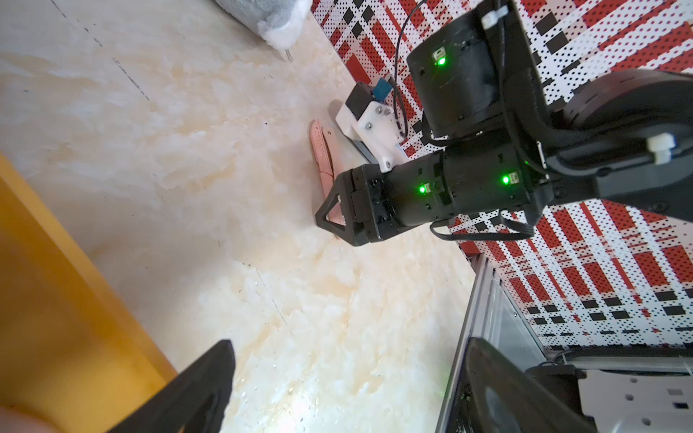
How far is the spot at column 153, row 316 from where the picture was taken? 17.2 centimeters.
The spot at column 169, row 200 is how far from the camera? 20.3 centimeters.
How do the spot at column 155, row 399 and the spot at column 108, row 222 compare, which is closer to the camera? The spot at column 155, row 399.
Determine the distance from the spot at column 128, row 156 to the spot at column 108, row 222. 5.3 centimeters.
Tell me the distance between the camera and the spot at column 218, row 110. 25.9 centimeters.
